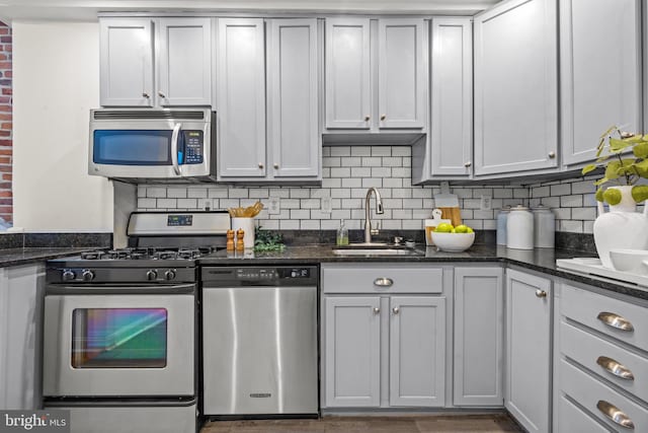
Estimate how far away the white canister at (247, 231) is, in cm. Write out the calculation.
Endpoints: (246, 217), (246, 250)
Actual size ≈ 22.4 cm
Size in the image = 250 - 217 = 33 px
Focal length ≈ 360 px
Depth = focal length * actual size / size in the image = 360 * 22.4 / 33 = 244.4 cm
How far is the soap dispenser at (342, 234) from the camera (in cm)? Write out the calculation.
Endpoints: (342, 219), (342, 246)
Actual size ≈ 19.9 cm
Size in the image = 246 - 219 = 27 px
Depth = focal length * actual size / size in the image = 360 * 19.9 / 27 = 265.3 cm
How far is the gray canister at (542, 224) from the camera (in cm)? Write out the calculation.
Endpoints: (542, 205), (542, 248)
Actual size ≈ 29.3 cm
Size in the image = 248 - 205 = 43 px
Depth = focal length * actual size / size in the image = 360 * 29.3 / 43 = 245.3 cm
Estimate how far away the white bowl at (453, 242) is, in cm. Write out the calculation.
Endpoints: (431, 239), (474, 240)
Actual size ≈ 27.0 cm
Size in the image = sqrt((474 - 431)^2 + (240 - 239)^2) = 43 px
Depth = focal length * actual size / size in the image = 360 * 27.0 / 43 = 226.0 cm
